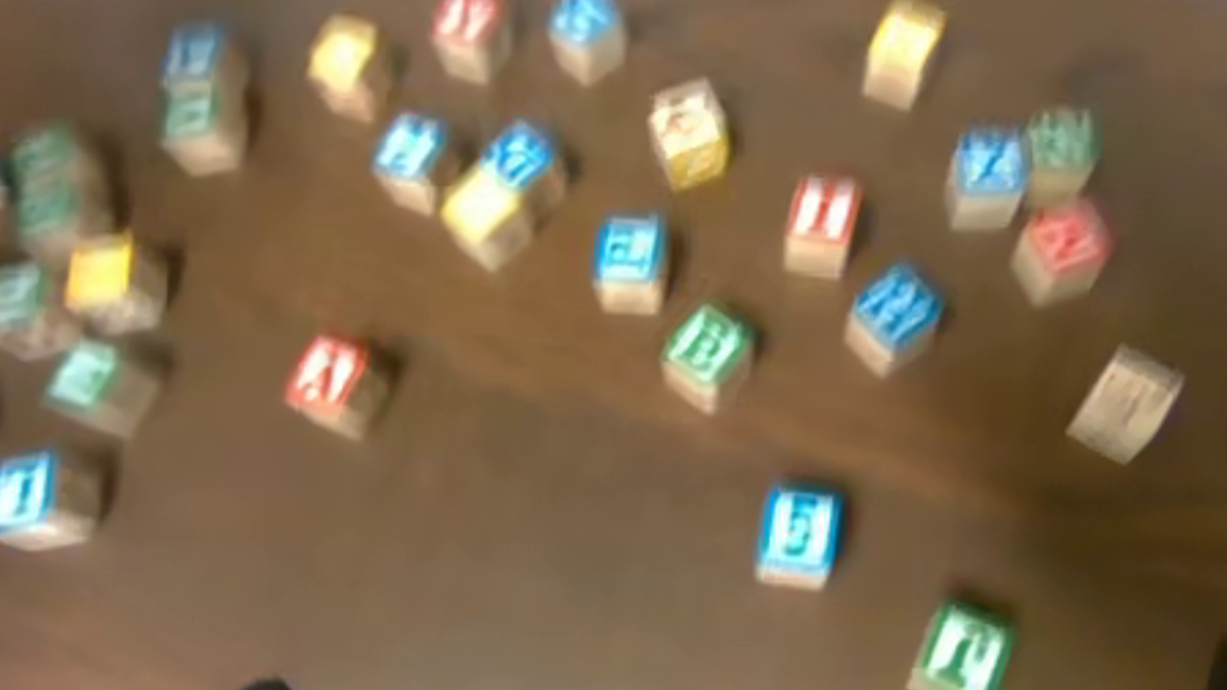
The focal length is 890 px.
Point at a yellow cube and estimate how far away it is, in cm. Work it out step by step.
Pixel: (691, 141)
Edge pixels: (674, 88), (704, 179)
Size in the image = √((704 − 674)² + (179 − 88)²) = 96 px
Physical size ≈ 4.8 cm
Depth = focal length × physical size / size in the image = 890 × 4.8 / 96 = 44.5 cm
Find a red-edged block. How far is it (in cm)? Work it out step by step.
Pixel: (825, 206)
Edge pixels: (810, 273), (832, 179)
Size in the image = √((832 − 810)² + (273 − 179)²) = 97 px
Physical size ≈ 4.6 cm
Depth = focal length × physical size / size in the image = 890 × 4.6 / 97 = 42.2 cm
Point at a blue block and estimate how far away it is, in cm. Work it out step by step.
Pixel: (896, 308)
Edge pixels: (873, 282), (923, 333)
Size in the image = √((923 − 873)² + (333 − 282)²) = 71 px
Physical size ≈ 3.3 cm
Depth = focal length × physical size / size in the image = 890 × 3.3 / 71 = 41.4 cm
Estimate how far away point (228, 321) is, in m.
0.459
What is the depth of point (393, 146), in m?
0.457
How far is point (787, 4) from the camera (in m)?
0.516
